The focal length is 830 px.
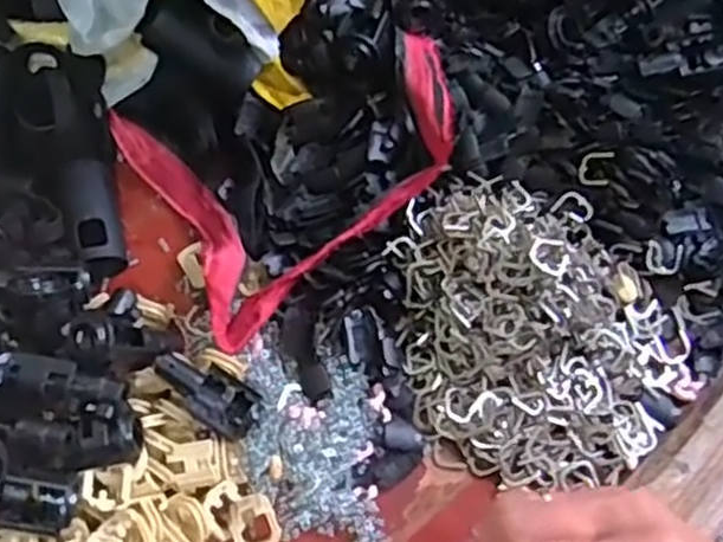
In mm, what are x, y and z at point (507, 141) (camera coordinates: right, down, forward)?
(80, -71, 455)

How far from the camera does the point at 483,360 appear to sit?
0.41 meters

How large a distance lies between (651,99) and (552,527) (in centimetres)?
26.4

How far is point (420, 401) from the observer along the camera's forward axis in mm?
416

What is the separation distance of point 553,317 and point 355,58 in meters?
0.18

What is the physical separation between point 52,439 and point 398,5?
29.2 centimetres

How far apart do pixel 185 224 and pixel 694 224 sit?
0.913 feet

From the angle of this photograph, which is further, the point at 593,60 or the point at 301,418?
the point at 593,60

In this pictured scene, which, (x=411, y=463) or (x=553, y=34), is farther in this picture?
(x=553, y=34)

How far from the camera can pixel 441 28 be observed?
1.563 ft

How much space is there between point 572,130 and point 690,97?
6.3 centimetres

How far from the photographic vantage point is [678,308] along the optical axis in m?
0.44

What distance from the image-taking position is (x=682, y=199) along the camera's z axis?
0.45 metres

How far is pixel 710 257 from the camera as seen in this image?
0.44 metres

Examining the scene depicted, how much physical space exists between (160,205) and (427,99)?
6.41 inches

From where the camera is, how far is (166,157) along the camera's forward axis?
0.48m

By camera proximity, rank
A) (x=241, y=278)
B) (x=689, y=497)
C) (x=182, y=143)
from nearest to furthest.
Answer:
(x=689, y=497) < (x=241, y=278) < (x=182, y=143)

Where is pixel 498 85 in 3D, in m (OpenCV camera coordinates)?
(0.077, -0.104, 0.466)

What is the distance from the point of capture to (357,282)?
42.6cm

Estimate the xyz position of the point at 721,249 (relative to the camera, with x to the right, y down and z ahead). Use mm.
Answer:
(190, -12, 442)

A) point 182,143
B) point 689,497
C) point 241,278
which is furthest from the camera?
point 182,143

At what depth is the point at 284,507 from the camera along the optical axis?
39.4 centimetres

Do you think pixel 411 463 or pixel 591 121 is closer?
pixel 411 463
